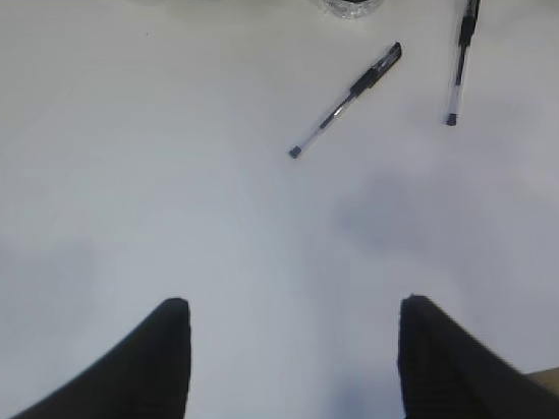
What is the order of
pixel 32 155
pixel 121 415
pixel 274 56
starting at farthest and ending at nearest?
pixel 274 56 → pixel 32 155 → pixel 121 415

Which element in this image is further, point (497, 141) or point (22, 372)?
point (497, 141)

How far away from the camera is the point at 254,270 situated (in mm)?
407

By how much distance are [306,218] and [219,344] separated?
0.404ft

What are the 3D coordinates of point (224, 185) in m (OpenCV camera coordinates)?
(-0.047, -0.020, 0.426)

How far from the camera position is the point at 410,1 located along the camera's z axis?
48.4 cm

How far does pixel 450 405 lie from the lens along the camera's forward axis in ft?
0.286

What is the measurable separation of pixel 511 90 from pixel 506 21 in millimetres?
74

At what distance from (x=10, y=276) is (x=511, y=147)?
433mm

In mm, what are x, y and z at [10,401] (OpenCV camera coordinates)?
(-197, 141, 375)

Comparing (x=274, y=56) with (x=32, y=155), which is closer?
(x=32, y=155)

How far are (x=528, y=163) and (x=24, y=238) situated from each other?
0.430 meters

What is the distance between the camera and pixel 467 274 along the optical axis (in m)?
0.413

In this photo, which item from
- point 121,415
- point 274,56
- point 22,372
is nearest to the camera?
point 121,415

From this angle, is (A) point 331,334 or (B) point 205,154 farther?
(B) point 205,154

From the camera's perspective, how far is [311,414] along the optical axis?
38.0 cm

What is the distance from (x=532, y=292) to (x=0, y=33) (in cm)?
51.3

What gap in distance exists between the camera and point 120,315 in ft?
1.293

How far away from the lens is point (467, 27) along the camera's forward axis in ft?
1.544

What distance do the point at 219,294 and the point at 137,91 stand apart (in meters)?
0.195

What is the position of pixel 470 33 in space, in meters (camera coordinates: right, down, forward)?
(0.180, -0.166, 0.470)

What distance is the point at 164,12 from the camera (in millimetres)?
468

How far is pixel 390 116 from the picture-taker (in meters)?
0.450
